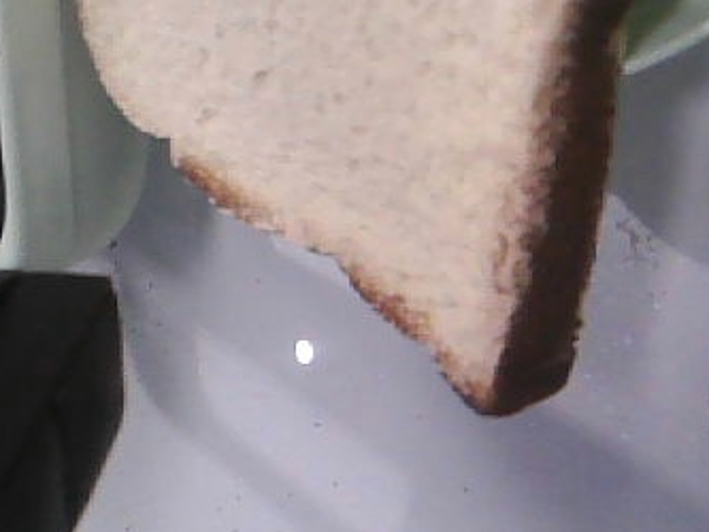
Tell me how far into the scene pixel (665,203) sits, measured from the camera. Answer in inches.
6.7
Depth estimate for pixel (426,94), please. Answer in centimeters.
14.6
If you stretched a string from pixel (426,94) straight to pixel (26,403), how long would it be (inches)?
3.0
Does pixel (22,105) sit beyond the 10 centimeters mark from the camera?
yes
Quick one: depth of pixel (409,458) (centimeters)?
24.7
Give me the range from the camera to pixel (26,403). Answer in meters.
0.090
